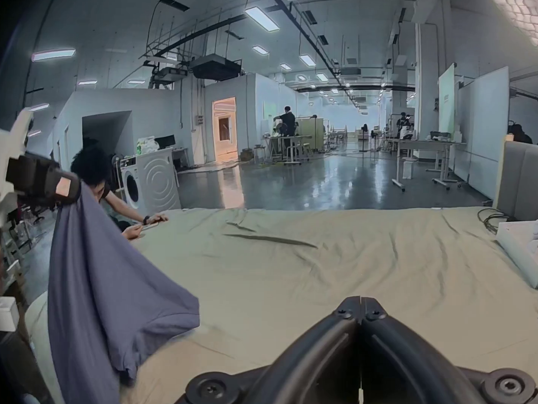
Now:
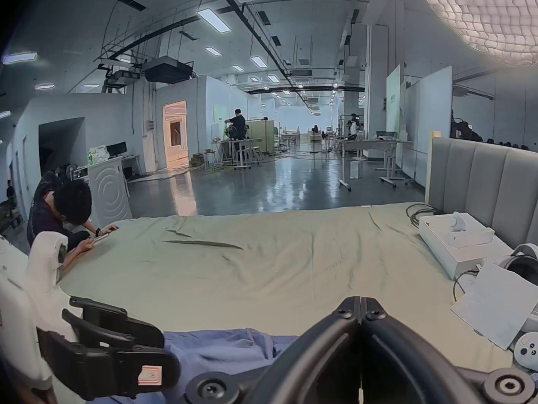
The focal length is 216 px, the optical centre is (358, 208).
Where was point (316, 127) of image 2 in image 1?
[365, 126]
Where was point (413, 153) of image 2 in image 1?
[467, 156]
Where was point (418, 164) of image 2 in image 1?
[471, 167]
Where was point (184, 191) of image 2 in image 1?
[231, 184]
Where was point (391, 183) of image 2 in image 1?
[444, 185]
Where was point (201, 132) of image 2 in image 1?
[250, 128]
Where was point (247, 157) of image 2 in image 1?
[297, 153]
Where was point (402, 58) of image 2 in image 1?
[452, 58]
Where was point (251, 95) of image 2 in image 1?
[299, 93]
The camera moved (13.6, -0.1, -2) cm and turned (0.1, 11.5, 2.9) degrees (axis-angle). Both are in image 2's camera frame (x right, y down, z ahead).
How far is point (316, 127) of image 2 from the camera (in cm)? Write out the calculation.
Match in image 1: (365, 126)
Lens distortion: small
With the camera's turn undone = (365, 126) rotated by (-0.1, -11.5, -2.9) degrees = (317, 126)
Disparity in x = 317 - 316 = 1 px, too small to triangulate
Depth: about 614.3 cm
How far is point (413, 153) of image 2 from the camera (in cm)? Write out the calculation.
Match in image 1: (467, 156)
Lens distortion: too large to triangulate
Depth: about 368.6 cm
